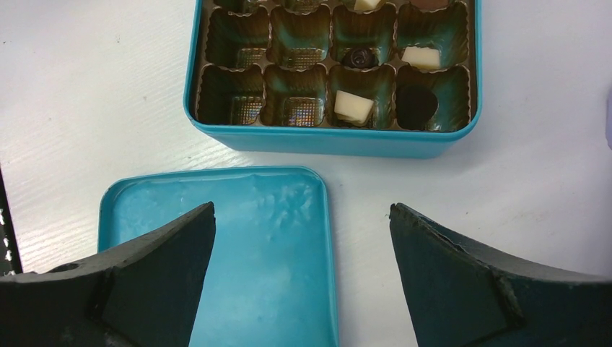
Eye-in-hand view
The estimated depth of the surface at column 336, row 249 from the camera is 23.1 cm.
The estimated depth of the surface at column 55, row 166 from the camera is 27.4 cm.
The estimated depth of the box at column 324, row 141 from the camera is 20.0 cm.
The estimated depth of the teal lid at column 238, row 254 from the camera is 23.9 cm.
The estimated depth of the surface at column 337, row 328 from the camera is 22.0 cm.
